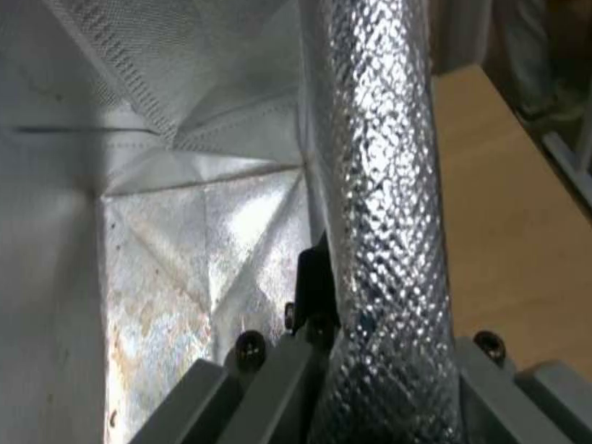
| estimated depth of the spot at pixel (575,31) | 161.0 cm |
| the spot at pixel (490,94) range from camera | 54.4 cm |
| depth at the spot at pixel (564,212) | 39.8 cm |
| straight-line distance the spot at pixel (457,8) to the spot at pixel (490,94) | 49.8 cm |
